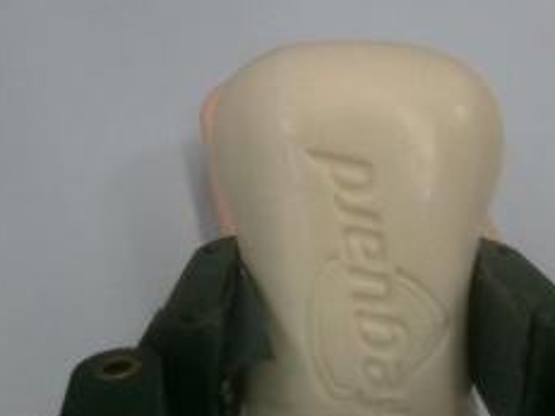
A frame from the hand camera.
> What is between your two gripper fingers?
A cream-coloured bar of soap is between your two gripper fingers.
> Estimate, in the real 3D scene, the distance from the soap near (361, 301) to the point at (150, 37). In m, please. Answer in JSON.
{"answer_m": 0.216}
> Estimate the camera's range to the soap near (361, 301). In m, please. Answer in JSON.
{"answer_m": 0.082}
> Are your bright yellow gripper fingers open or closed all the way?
Your gripper fingers are dark, not bright yellow, and they aren't closed all the way.
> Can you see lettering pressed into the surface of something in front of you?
Yes, I can.
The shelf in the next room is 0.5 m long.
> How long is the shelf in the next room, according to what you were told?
0.5 m
